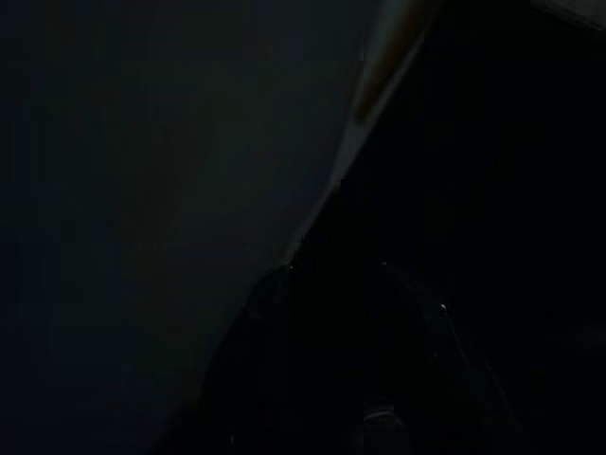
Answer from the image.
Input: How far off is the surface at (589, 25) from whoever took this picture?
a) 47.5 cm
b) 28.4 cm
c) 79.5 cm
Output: c
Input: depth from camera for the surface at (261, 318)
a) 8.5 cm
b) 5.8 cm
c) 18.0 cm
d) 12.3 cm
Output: a
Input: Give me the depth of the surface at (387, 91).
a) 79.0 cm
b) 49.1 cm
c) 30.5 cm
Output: a
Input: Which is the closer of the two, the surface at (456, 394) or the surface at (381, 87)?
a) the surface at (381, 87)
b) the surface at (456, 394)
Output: b
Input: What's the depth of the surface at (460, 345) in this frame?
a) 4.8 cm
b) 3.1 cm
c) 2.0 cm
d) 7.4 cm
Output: d
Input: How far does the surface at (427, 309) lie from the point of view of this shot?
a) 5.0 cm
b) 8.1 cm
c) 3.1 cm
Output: b
